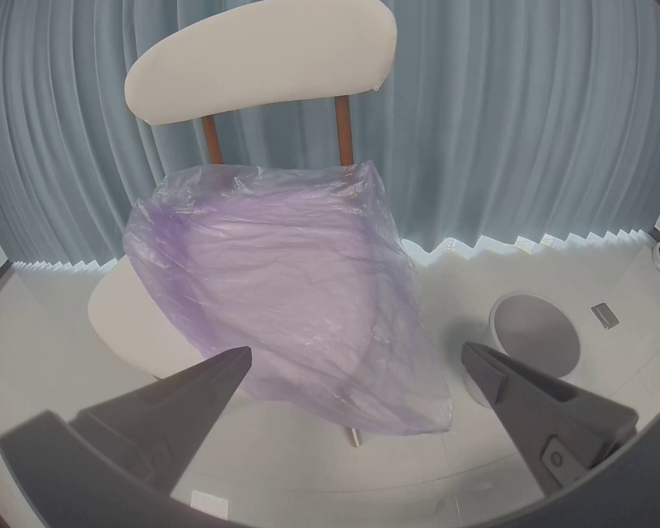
Operator: Quick check: how far is point (178, 70) from point (307, 193)? [metres] Roughly is fine. Just the number.
Robot: 0.33
Operator: Point (469, 51): more than 0.3 m from the lens or not?
Robot: Yes
Operator: What's the depth of point (512, 120) in this frame? [metres] Roughly is fine. Just the number.
Robot: 0.49
Operator: Work out how far point (433, 128) is from the camera's viewpoint. [metres] Roughly is fine. Just the number.
Robot: 0.59
Operator: what is distance of point (519, 91) to the camera
[metres] Roughly is fine. Just the number.
Robot: 0.42
Operator: Range to point (307, 193)? [metres] Roughly is fine. Just the number.
Robot: 0.37
Operator: Which is nearer to the camera, would you say: point (384, 165) or point (178, 70)?
Robot: point (178, 70)
Operator: In three-dimensional space, how far apart are point (384, 165) and point (512, 120)? [metres] Roughly is fine. Just the number.
Robot: 0.47
